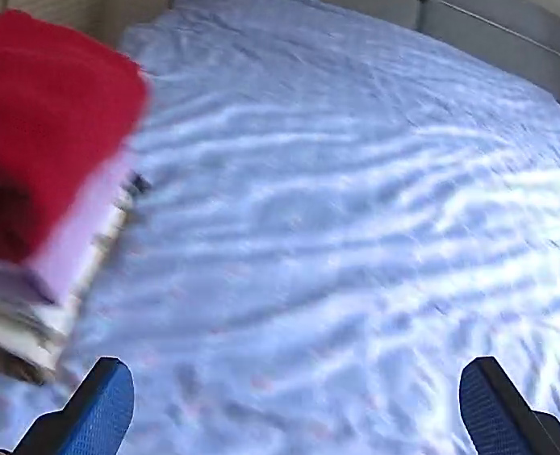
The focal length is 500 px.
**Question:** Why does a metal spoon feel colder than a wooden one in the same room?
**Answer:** Metal conducts heat away from your hand faster than wood does.

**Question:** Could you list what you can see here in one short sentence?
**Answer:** I can see a stack of folded cloths, a pale blue rumpled sheet, a grey surface at the back and two gripper fingers.

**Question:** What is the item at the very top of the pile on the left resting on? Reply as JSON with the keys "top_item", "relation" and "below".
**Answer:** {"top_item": "red cloth", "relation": "on", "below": "stack of folded fabrics"}

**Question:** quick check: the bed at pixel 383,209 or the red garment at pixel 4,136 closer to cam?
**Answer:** red garment

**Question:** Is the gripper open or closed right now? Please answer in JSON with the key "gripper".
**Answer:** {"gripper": "open"}

